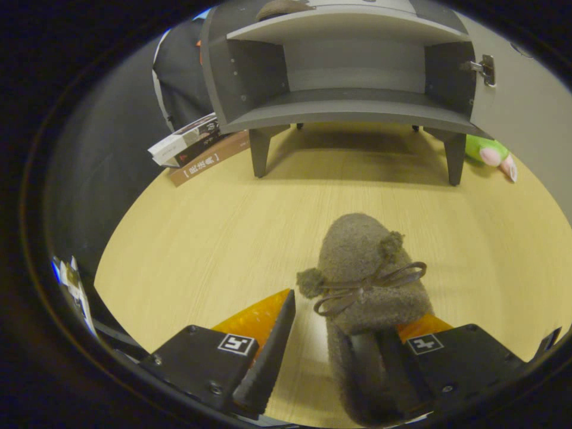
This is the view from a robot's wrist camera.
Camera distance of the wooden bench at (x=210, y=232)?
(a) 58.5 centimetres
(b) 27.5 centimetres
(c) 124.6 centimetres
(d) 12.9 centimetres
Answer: b
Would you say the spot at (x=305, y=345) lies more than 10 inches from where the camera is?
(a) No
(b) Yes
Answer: a
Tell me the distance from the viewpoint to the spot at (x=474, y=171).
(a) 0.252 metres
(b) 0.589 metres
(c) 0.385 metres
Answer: a
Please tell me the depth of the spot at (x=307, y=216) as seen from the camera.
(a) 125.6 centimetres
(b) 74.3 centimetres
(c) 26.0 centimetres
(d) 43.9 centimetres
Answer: c
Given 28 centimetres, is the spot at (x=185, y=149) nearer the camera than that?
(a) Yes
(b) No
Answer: b
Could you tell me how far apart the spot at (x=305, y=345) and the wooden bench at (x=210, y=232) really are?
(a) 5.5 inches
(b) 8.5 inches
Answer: b
